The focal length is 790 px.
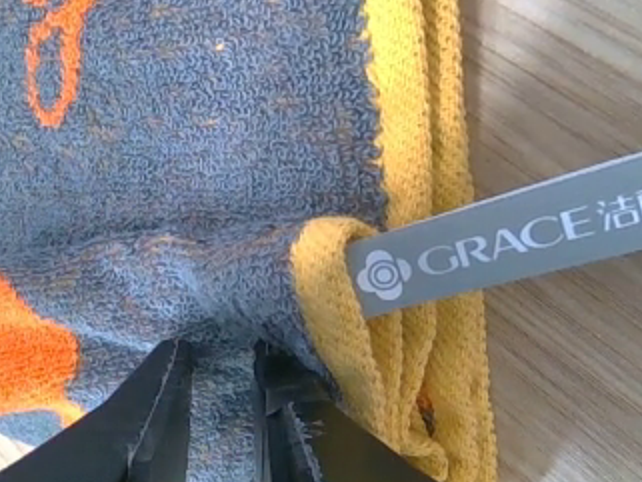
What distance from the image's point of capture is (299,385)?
11.9 centimetres

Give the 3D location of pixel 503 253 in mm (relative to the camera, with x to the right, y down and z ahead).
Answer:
(25, 2, 112)

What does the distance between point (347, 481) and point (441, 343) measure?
4.9 centimetres

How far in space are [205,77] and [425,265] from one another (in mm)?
52

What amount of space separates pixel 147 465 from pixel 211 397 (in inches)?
2.23

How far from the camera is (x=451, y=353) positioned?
0.128m

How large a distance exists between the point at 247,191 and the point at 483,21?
0.048 metres

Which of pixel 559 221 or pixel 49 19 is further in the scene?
pixel 49 19

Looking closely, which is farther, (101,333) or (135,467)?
(101,333)

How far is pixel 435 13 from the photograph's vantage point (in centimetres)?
11.8

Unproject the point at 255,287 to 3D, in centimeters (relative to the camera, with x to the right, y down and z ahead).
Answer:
(-1.1, 0.7, 12.4)

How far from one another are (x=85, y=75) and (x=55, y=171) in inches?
0.93

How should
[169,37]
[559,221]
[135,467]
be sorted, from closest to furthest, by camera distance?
1. [135,467]
2. [559,221]
3. [169,37]

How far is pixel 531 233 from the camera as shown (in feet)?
0.364

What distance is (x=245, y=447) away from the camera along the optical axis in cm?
14.6

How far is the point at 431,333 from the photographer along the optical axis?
0.126 m

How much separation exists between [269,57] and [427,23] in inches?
1.03

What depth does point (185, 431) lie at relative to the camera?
137mm

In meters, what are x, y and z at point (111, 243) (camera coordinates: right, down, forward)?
(-0.041, 0.000, 0.151)

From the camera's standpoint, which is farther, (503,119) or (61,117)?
(61,117)

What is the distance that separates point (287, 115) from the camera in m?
0.130

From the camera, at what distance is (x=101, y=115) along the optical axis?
151mm

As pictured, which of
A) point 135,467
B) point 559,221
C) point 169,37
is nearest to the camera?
point 135,467
